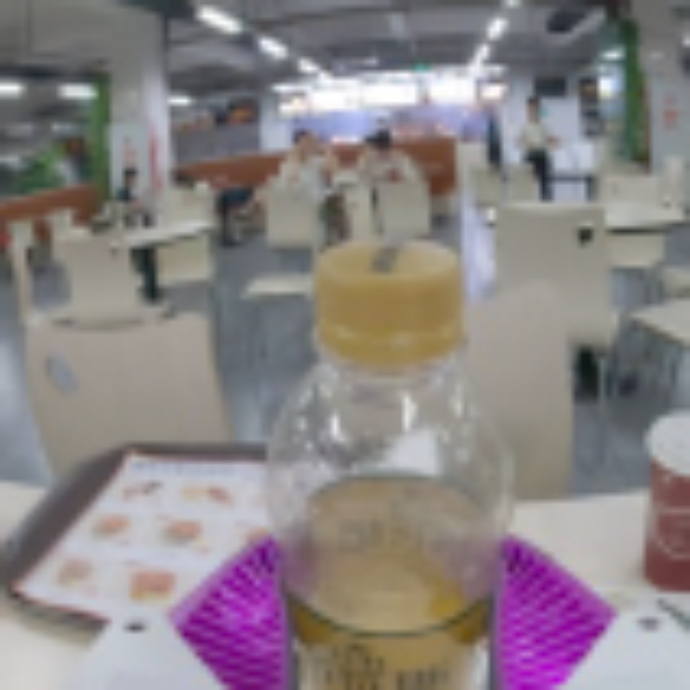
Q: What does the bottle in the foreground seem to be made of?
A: It seems to be made of clear plastic.
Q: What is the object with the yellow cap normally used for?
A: It is used for holding a drink.
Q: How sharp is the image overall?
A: Blurry and low resolution
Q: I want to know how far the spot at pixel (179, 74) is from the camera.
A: 7.20 meters
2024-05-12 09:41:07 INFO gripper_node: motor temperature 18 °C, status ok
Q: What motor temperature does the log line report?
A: 18 °C
